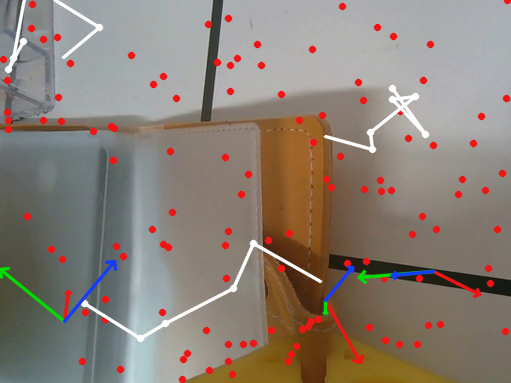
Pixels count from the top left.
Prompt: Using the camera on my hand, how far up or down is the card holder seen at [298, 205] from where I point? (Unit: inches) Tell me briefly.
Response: 1.3 inches up in the wrist view.

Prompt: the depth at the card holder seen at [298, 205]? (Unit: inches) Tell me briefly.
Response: Approximately 3.6 inches.

